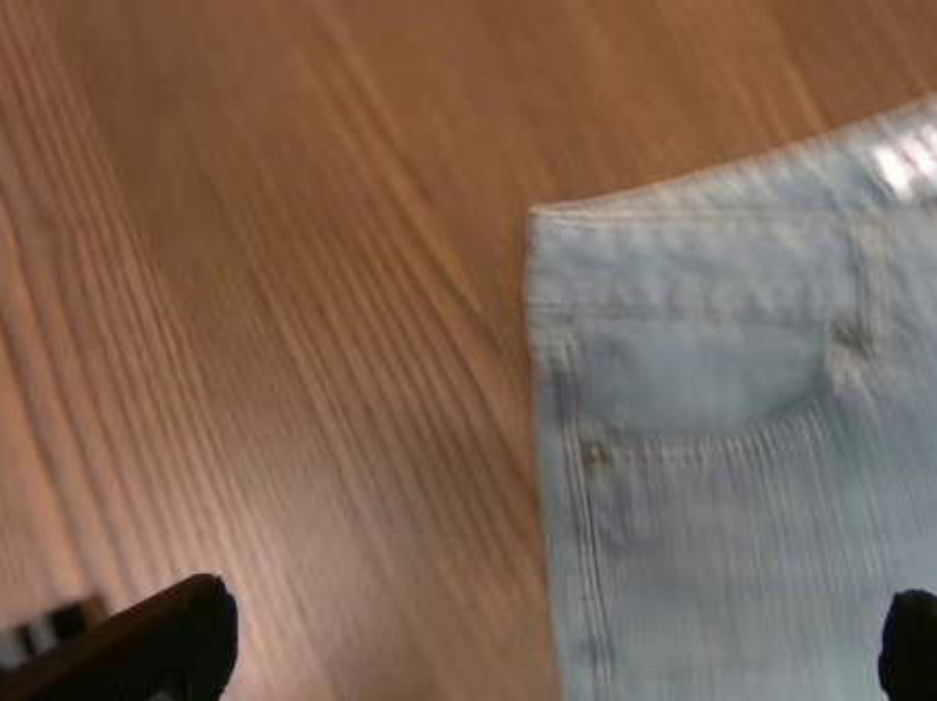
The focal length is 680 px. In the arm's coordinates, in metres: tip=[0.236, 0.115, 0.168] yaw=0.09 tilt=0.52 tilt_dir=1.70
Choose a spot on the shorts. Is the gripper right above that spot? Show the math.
Shorts: pixel (883, 393)
Spot straight below the gripper: (569, 491)
Error right in the image ~ 0.127 m
Error up in the image ~ 0.041 m
Image right, in the arm's axes = (cos(yaw), sin(yaw)) = (cos(0.09), sin(0.09)) = (0.996, 0.090)
Image up, in the arm's axes = (-sin(yaw), cos(yaw)) = (-0.090, 0.996)
Move = error right * image right + error up * image up = 0.127 * (0.996, 0.090) + 0.041 * (-0.090, 0.996) = (0.123, 0.052) m
Goal = tip + move = (0.236, 0.115) + (0.123, 0.052) = (0.359, 0.167) m
Distance to move = sqrt(0.123**2 + 0.052**2) = 0.134 m
Lined up (within 0.02 m)? 0.134 >= 0.02, so no
